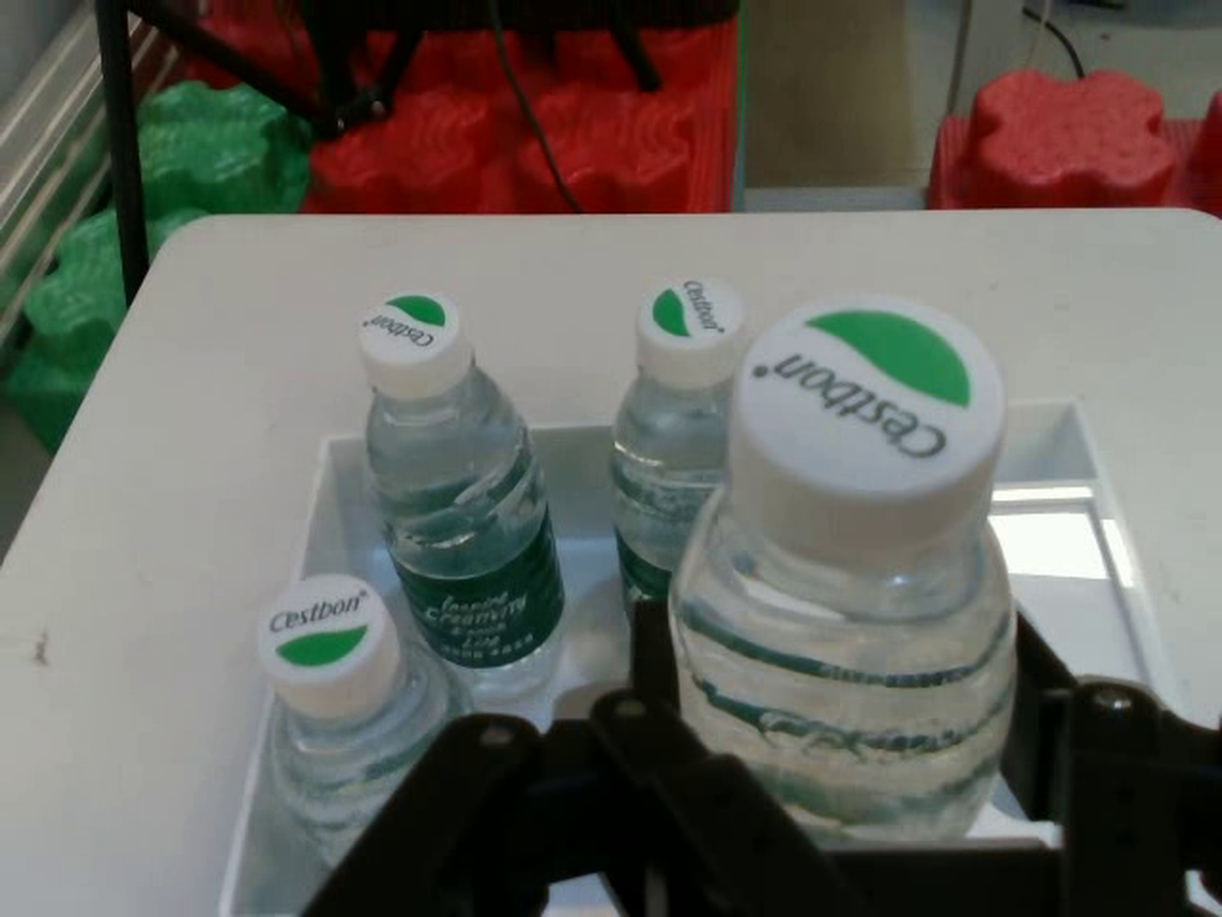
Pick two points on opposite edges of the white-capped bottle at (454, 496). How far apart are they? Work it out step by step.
Physical size ≈ 5.5 cm
Edge pixels: (381, 514), (541, 475)
Size in pixels = sqrt((541 - 381)^2 + (514 - 475)^2) = 165 px
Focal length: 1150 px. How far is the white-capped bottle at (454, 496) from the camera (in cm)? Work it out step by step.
Depth = focal length * physical size / size in pixels = 1150 * 5.5 / 165 = 38.3 cm
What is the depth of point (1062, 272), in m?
0.606
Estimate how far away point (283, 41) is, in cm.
92.6
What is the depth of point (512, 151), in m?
0.852
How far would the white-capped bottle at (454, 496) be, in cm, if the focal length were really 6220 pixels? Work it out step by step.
Depth = focal length * physical size / size in pixels = 6220 * 5.5 / 165 = 207.3 cm
